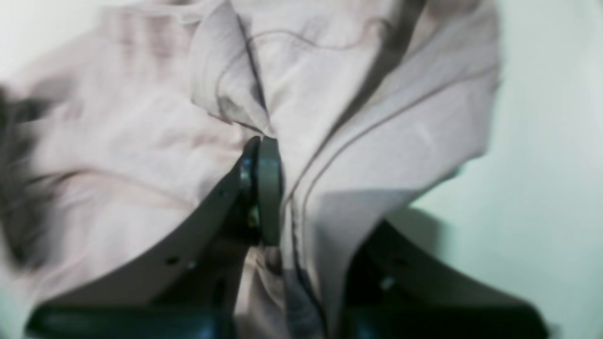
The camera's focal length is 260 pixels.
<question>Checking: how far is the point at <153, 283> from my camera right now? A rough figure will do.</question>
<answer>about 5 centimeters</answer>
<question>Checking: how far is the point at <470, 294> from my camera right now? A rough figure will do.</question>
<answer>about 5 centimeters</answer>
